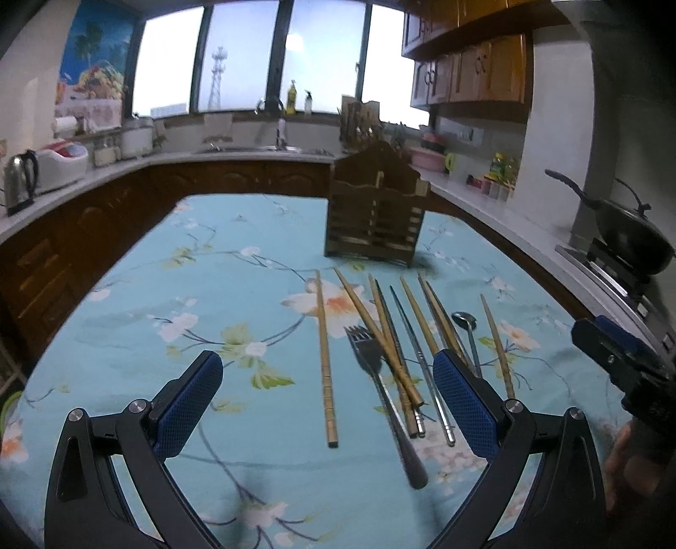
Prompt: How far is the wooden slatted utensil holder at (374, 211) beyond the light blue flowered cloth at (169, 296) as seen from the camera?
Response: About 93 millimeters.

Prompt: Which one is closer to the lens, pixel (363, 130) or the fork at (372, 363), in this image?
Response: The fork at (372, 363).

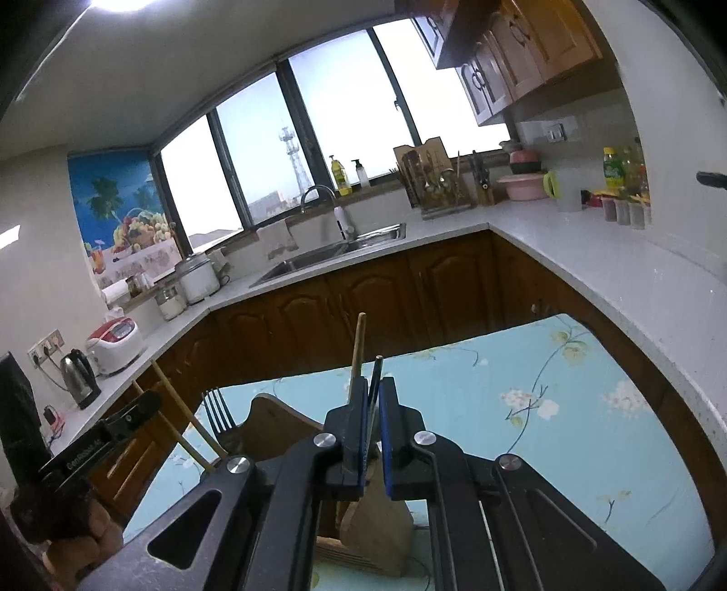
Prompt: Which one is closer to the lens, pixel (583, 277) or pixel (362, 276), in this image?
Response: Pixel (583, 277).

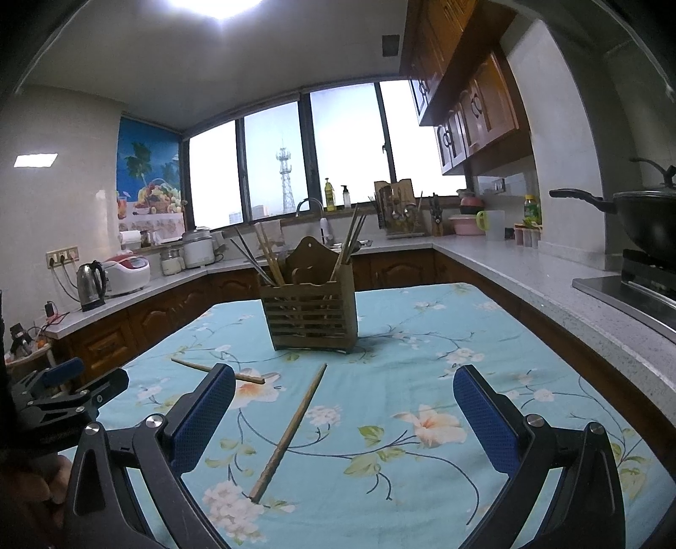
Prompt: Which one is closer to the lens, the holder at (310, 312) or the cloth at (422, 485), in this image?
Response: The cloth.

